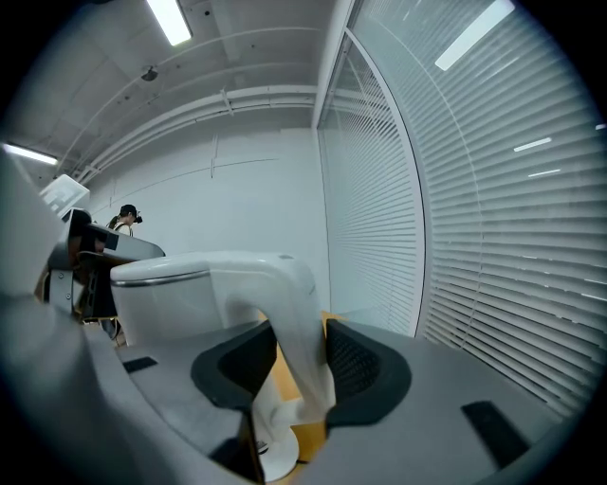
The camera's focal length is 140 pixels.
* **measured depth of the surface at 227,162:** 1.41m
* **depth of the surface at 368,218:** 0.64m
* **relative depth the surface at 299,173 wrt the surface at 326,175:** 0.22m
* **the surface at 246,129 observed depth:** 1.43m
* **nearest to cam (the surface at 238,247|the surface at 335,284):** the surface at 335,284
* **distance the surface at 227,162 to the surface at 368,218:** 1.65m
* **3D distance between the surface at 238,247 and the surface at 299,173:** 1.00m
